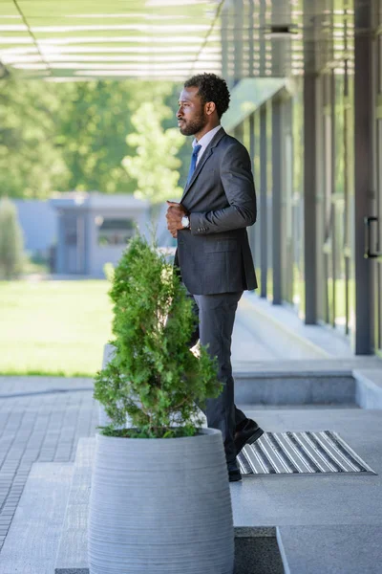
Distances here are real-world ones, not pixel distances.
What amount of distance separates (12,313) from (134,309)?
3134 centimetres

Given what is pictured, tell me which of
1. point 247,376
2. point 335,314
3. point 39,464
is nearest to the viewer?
point 39,464

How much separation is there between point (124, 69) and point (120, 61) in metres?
1.11

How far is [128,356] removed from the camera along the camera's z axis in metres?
5.71

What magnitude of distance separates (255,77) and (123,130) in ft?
172

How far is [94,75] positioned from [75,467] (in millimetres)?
12415

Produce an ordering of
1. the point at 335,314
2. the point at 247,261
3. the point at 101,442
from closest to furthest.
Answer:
the point at 101,442
the point at 247,261
the point at 335,314

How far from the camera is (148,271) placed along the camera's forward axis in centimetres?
581

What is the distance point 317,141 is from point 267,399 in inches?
338

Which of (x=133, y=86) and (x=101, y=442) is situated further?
(x=133, y=86)

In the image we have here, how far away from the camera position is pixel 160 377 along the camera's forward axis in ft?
18.9

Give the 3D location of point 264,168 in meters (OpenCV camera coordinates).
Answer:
(1.45, -2.34, 30.20)

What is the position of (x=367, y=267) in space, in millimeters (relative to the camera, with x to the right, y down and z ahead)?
(1841, -205, 15917)

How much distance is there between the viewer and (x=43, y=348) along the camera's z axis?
25.0 meters

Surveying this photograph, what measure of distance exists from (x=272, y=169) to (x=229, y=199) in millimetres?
21037

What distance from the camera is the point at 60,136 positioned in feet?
236

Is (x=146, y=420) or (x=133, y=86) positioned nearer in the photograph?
(x=146, y=420)

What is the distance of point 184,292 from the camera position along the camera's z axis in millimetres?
5935

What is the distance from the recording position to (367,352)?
15.9 m

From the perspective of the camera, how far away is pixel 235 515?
22.1 ft

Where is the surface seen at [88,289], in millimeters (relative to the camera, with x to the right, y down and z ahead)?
(-3321, 77, 49279)

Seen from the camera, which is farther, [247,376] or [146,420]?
[247,376]

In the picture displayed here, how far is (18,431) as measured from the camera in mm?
12811
